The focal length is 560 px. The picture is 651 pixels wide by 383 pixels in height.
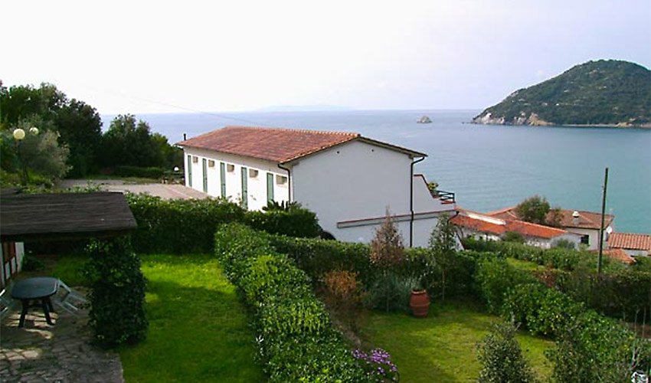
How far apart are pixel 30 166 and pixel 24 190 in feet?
60.2

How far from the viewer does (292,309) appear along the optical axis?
7.50m

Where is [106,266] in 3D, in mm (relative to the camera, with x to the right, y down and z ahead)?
(-3183, 1083, 8133)

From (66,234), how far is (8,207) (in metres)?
2.45

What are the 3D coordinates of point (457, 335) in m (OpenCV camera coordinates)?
(2.80, 3.05, 11.90)

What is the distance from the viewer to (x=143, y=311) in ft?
28.9

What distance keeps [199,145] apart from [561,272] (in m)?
20.2

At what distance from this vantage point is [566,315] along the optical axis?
11398 millimetres

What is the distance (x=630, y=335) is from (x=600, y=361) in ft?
7.23

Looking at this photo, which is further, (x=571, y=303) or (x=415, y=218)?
(x=415, y=218)

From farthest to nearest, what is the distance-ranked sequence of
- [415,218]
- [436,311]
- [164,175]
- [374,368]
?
[164,175] > [415,218] > [436,311] > [374,368]

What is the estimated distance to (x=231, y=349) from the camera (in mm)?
8703

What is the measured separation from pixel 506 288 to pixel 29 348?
9875 mm

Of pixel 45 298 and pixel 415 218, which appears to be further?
pixel 415 218

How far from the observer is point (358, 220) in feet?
74.3

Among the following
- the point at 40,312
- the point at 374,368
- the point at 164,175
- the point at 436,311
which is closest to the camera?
the point at 374,368

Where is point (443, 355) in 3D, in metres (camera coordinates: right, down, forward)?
(2.20, 3.05, 10.41)

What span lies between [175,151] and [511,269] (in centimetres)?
4367

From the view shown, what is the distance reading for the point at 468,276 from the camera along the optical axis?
14617 mm

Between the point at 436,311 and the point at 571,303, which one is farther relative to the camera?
the point at 436,311

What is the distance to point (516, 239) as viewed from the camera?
147 ft

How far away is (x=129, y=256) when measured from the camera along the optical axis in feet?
27.6

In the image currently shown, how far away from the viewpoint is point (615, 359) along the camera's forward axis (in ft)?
26.8
